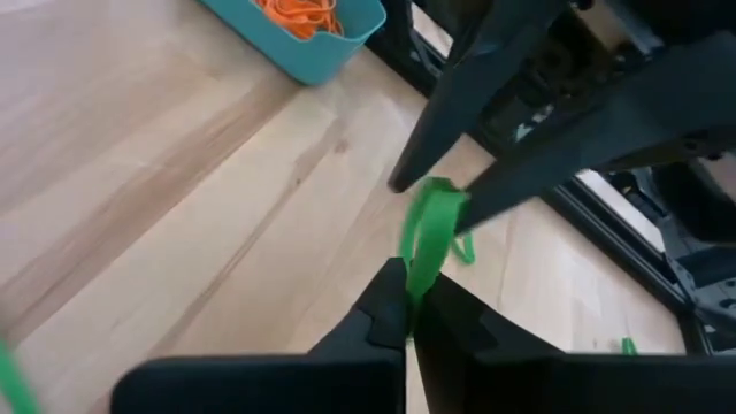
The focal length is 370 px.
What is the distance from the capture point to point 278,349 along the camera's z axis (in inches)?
7.87

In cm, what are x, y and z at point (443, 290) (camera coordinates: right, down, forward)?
(1.6, 1.8, 8.4)

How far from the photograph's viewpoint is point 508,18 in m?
0.095

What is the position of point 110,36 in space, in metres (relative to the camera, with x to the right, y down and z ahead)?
(-0.166, -0.111, 0.237)

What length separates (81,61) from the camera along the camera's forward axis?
0.218 m

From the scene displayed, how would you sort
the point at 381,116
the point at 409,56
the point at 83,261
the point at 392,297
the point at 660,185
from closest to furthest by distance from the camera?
the point at 392,297 → the point at 660,185 → the point at 83,261 → the point at 381,116 → the point at 409,56

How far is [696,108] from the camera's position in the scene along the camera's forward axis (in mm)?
89

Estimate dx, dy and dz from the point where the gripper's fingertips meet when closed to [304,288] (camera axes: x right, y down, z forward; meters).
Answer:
(-0.051, 0.029, 0.116)

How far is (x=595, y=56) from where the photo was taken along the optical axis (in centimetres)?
12.0

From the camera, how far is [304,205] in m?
0.256

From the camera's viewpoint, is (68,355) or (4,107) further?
(4,107)

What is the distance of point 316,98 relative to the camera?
31.8cm

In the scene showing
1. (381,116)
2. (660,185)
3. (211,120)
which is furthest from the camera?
(381,116)

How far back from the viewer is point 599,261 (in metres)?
0.455

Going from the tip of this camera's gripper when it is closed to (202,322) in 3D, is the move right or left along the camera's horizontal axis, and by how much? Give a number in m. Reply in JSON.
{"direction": "left", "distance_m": 0.094}

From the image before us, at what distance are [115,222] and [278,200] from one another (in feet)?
0.300

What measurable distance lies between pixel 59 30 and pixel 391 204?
24.1 cm

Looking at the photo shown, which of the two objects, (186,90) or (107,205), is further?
(186,90)

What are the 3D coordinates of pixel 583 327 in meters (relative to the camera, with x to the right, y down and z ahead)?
(0.210, 0.116, 0.367)

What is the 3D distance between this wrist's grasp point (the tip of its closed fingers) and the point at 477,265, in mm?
234

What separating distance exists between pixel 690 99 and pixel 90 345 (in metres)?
0.224

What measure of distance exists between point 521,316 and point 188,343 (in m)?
0.264

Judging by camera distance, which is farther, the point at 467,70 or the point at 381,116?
the point at 381,116

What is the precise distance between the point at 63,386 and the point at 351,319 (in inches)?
5.95

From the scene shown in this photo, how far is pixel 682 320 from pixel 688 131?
539 millimetres

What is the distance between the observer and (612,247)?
464 mm

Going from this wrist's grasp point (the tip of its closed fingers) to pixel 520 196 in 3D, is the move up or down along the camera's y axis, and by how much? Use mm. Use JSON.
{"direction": "up", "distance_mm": 22}
